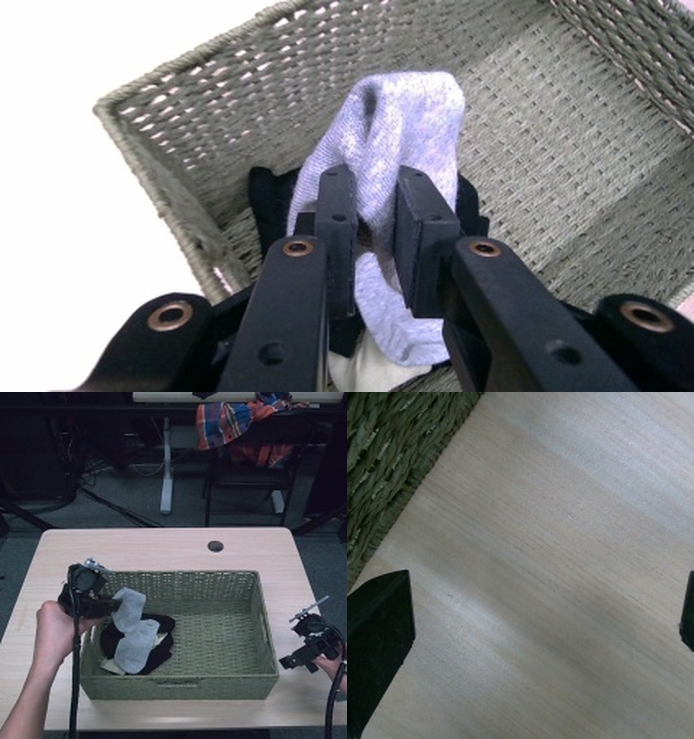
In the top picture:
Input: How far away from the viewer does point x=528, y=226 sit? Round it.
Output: 28 centimetres, roughly.
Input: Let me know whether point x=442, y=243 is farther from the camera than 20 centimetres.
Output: No.
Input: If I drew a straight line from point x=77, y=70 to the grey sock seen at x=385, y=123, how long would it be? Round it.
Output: It's about 34 centimetres.
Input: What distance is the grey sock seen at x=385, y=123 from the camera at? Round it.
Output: I'd say 10 centimetres.
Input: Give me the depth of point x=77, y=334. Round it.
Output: Approximately 25 centimetres.
